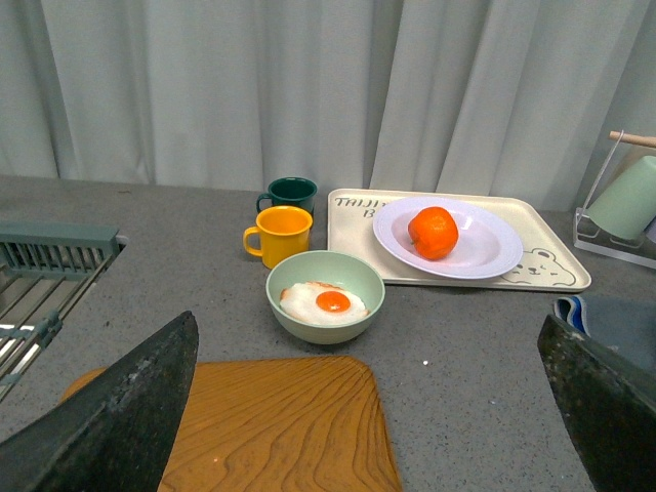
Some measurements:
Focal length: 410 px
Give a pixel on an orange, and its distance along the optical axis in cm. (434, 231), 57.2cm
Estimate the camera's range to the point at (260, 290). I need it in cm. 53.3
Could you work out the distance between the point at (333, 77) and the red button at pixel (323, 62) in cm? not in view
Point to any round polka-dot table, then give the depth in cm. round polka-dot table not visible
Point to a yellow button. not found
